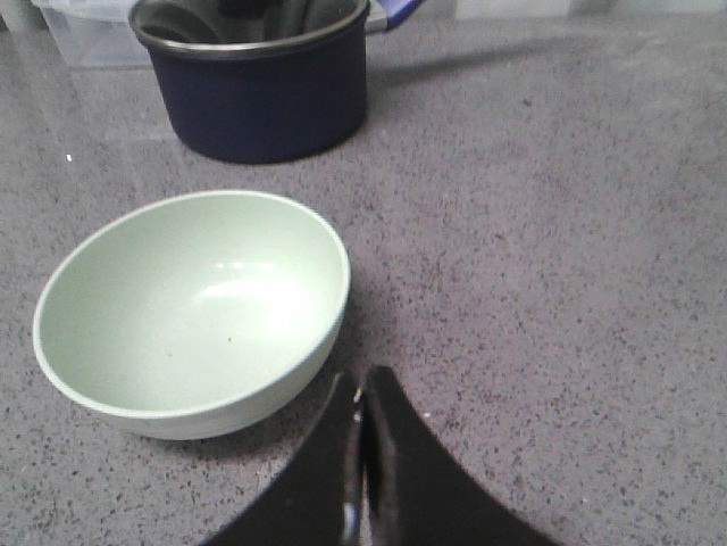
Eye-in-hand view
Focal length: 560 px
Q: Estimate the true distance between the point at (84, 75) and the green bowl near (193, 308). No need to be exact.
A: 35 cm
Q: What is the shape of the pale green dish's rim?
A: A rounded oval
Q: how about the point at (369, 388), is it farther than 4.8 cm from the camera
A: yes
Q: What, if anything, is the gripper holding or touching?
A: The gripper does not appear to be holding anything.
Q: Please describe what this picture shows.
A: A pale green dish and a dark blue pot-like container rest on a speckled grey surface, with a dark gripper visible at the bottom edge.
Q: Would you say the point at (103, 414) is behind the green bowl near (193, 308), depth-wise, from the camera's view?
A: no
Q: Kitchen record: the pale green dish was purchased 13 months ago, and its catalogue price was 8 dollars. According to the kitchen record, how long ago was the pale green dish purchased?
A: 13 months ago
